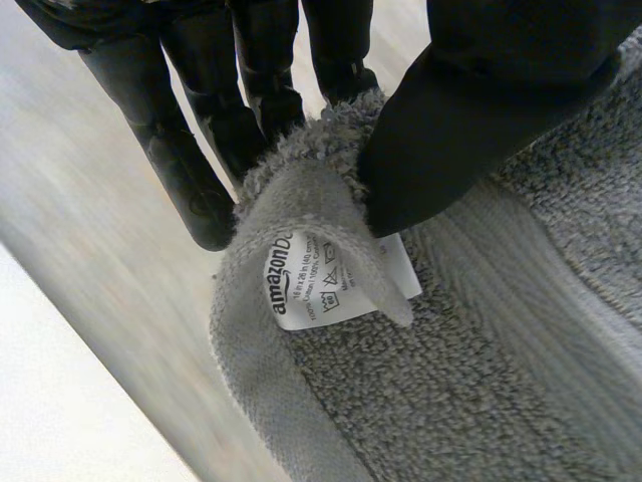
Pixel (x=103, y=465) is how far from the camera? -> Roughly 48.7 centimetres from the viewpoint.
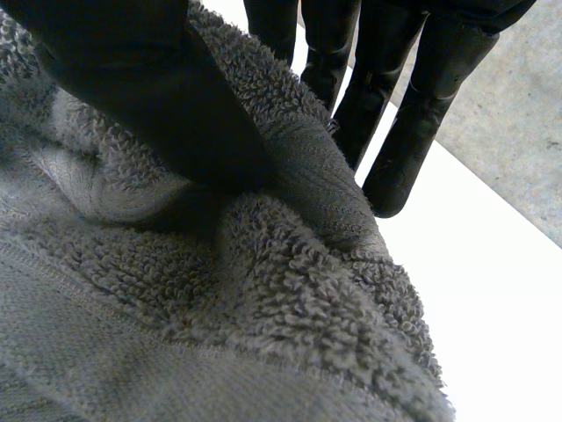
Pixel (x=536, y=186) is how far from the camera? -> Roughly 55.9 centimetres from the viewpoint.
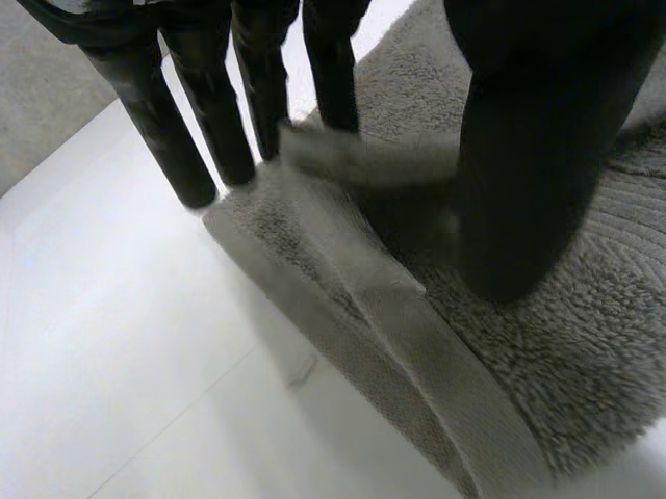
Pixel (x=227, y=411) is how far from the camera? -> Roughly 18.1 centimetres from the viewpoint.
